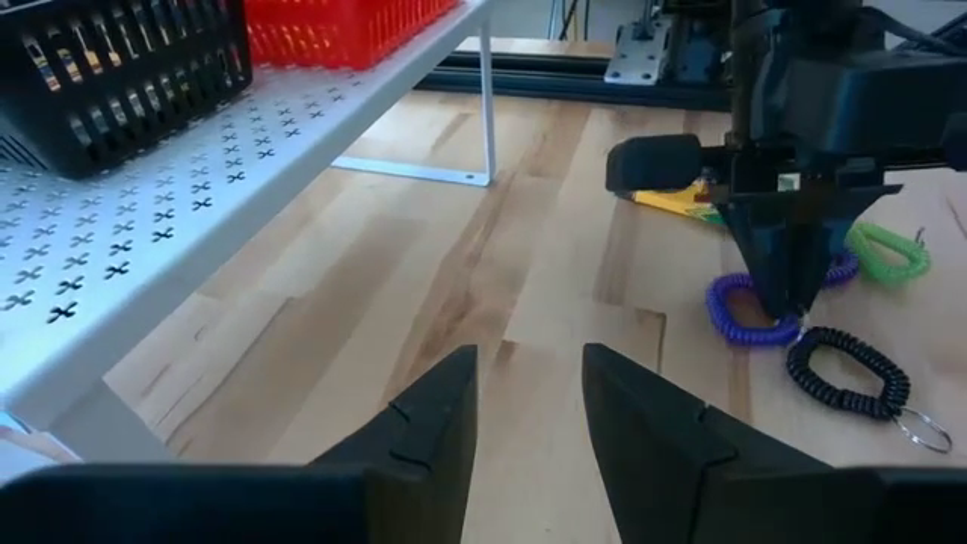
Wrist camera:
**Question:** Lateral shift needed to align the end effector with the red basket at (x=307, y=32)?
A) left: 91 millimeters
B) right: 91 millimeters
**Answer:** A) left: 91 millimeters

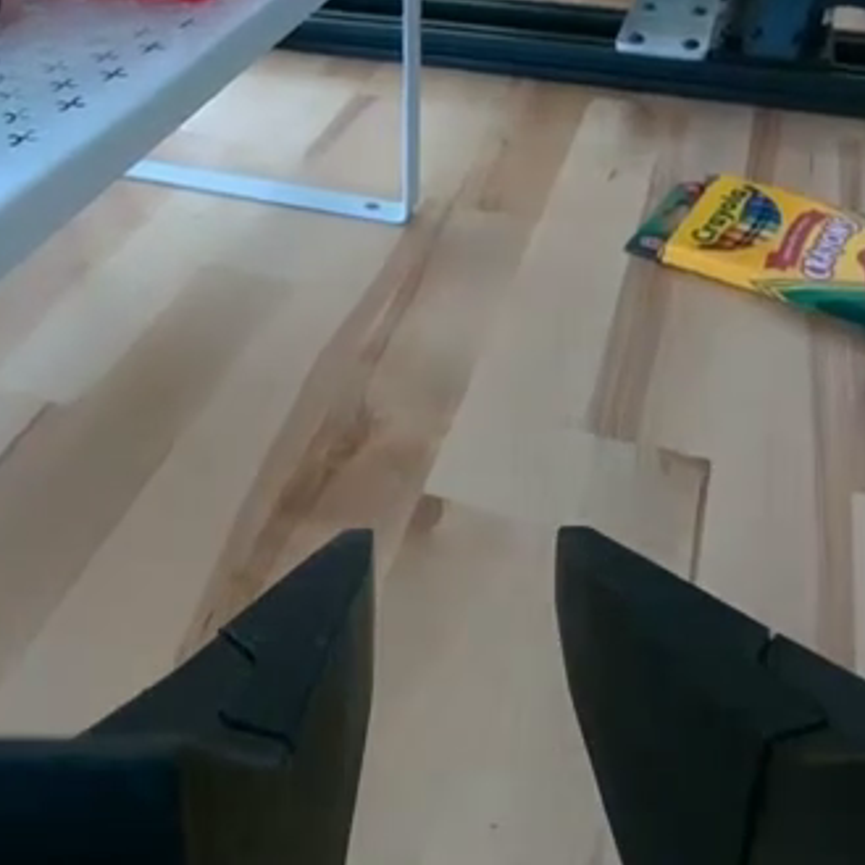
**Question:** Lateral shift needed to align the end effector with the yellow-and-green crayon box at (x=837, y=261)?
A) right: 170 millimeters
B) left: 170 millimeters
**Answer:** A) right: 170 millimeters

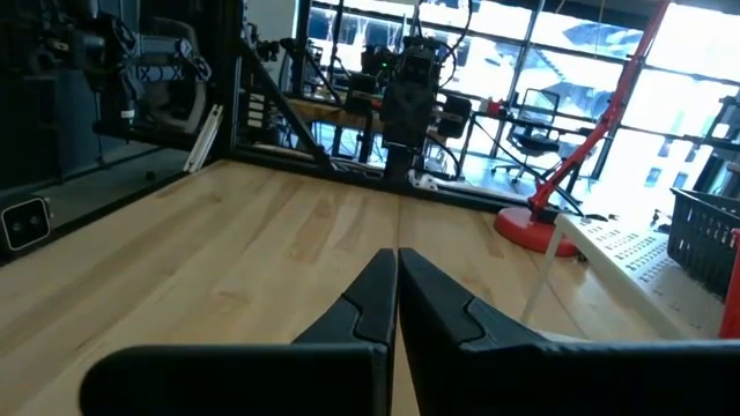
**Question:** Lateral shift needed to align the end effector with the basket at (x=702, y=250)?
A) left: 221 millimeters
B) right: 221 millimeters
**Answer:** B) right: 221 millimeters

